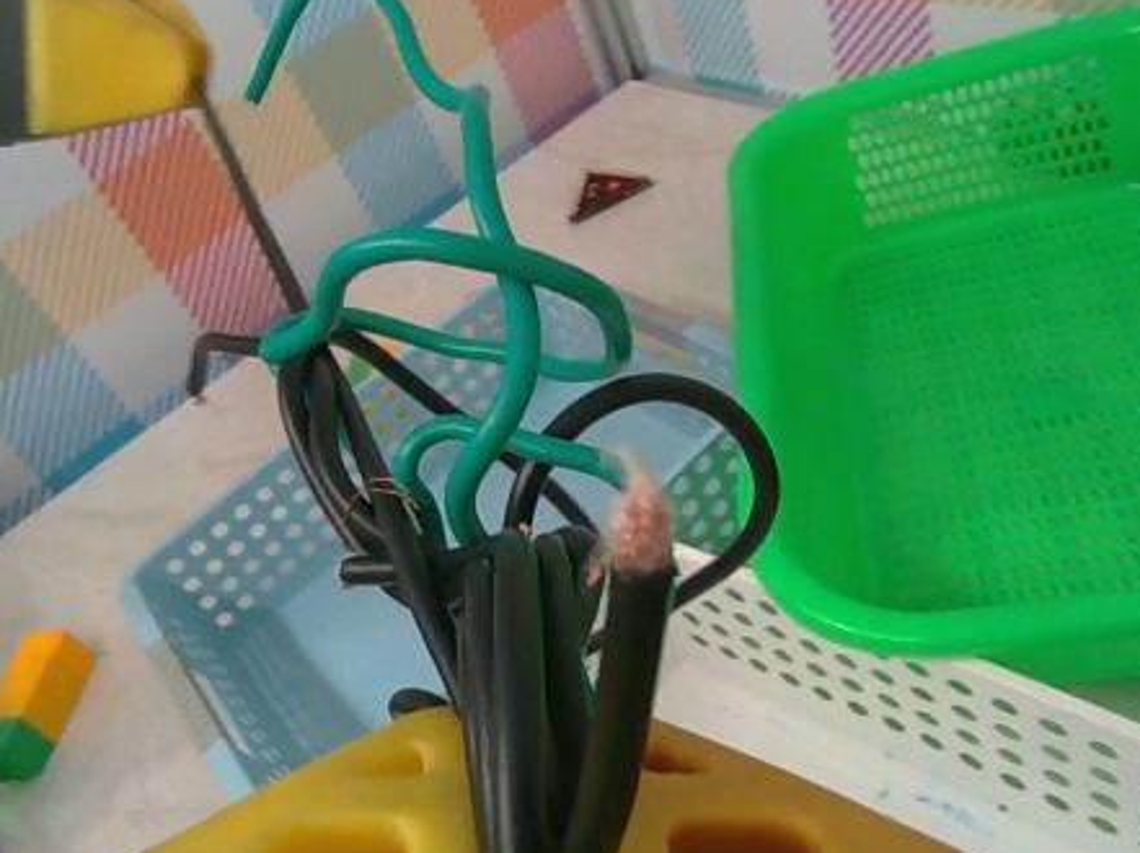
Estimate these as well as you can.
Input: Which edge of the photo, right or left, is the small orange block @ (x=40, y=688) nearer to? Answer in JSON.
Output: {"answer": "left"}
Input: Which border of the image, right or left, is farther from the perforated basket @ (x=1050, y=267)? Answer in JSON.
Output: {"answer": "left"}
